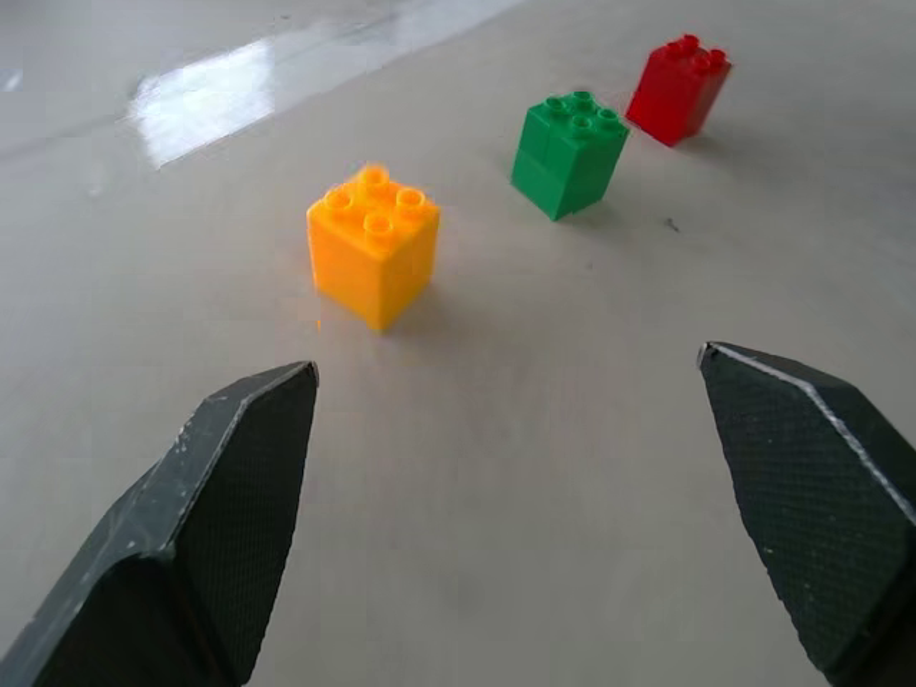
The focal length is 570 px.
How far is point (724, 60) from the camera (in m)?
0.271
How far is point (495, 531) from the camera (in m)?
0.160
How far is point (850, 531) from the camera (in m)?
0.065
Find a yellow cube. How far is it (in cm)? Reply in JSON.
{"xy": [372, 244], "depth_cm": 17.6}
